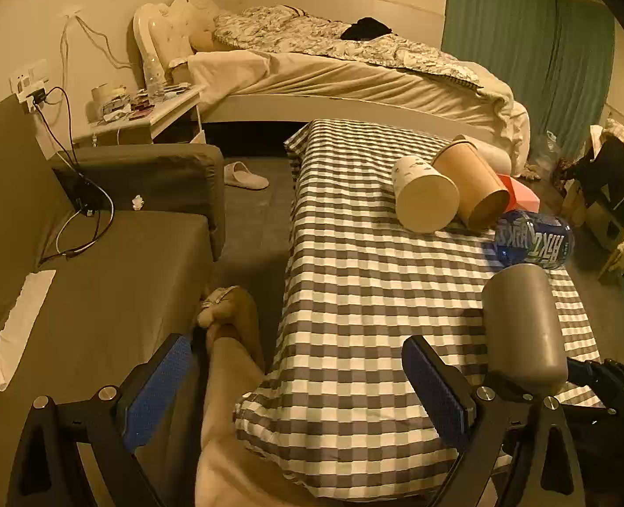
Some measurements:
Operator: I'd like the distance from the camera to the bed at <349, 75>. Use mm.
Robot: 1025 millimetres
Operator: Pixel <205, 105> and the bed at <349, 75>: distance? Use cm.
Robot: 67.9 centimetres
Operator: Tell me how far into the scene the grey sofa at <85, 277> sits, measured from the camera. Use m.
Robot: 0.430 metres
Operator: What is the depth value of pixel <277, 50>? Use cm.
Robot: 104.6 centimetres
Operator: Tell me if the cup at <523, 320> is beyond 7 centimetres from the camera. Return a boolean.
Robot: True
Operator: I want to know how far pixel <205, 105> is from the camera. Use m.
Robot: 1.063 metres
